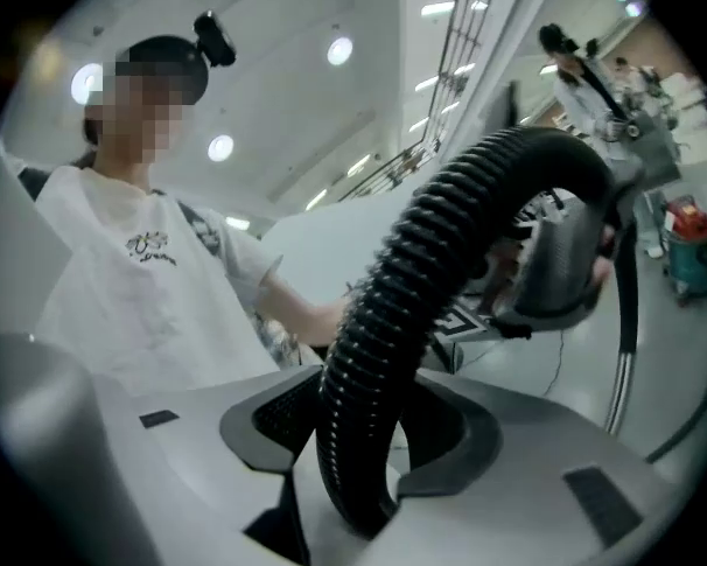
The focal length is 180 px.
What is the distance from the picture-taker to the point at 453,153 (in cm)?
369.8

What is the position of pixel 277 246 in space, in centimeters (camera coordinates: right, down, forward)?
(-196.1, -92.2, 429.7)

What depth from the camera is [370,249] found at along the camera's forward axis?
395.5 cm

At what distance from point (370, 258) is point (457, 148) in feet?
12.137

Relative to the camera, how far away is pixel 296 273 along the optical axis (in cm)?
423.3

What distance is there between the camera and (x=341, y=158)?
6203 millimetres

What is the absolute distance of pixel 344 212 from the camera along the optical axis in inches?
156.42

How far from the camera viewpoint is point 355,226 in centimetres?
396.2

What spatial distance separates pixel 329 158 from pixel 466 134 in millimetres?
4783

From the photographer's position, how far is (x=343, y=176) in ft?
24.321

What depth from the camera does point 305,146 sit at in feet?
15.662

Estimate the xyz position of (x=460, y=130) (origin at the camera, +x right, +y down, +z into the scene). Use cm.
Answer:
(239.1, -347.1, 285.2)
